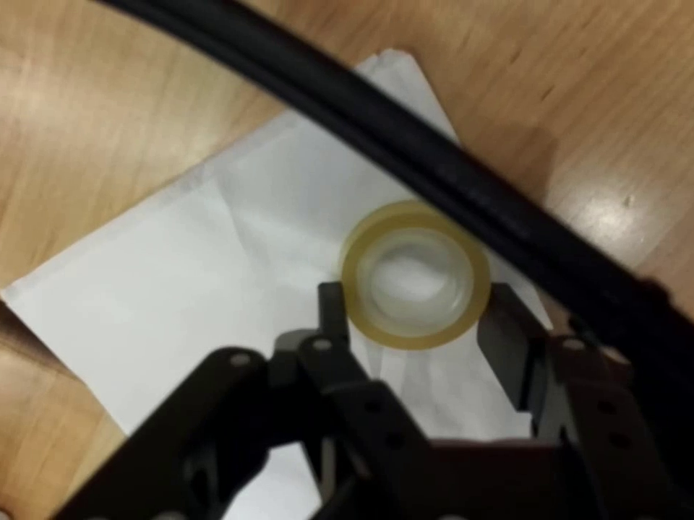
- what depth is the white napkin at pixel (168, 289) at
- 0.187 m
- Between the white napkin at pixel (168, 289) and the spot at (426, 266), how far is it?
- 0.091 m
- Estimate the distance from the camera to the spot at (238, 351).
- 0.117 m
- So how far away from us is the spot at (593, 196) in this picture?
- 0.163 m
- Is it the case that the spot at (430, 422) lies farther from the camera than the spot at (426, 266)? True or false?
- True
